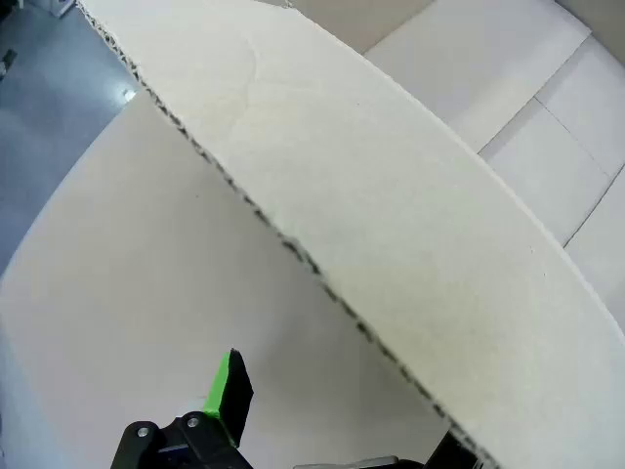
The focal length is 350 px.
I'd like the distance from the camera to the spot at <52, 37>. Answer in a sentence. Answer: The distance from the camera to the spot at <52, 37> is 176.1 centimetres.
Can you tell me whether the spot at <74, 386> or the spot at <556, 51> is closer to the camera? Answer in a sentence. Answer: Between the spot at <74, 386> and the spot at <556, 51>, the one closer to the camera is the spot at <556, 51>.
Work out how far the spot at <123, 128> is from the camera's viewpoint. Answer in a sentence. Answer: The camera sees the spot at <123, 128> at a depth of 30.9 centimetres.
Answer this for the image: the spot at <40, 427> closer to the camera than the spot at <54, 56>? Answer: Yes.
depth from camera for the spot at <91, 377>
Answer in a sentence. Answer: Along the camera's viewing axis, the spot at <91, 377> is 28.3 centimetres out.
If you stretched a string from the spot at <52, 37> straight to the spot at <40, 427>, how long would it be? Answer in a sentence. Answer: Taking depth into account, the spot at <52, 37> and the spot at <40, 427> are 273.1 centimetres apart.
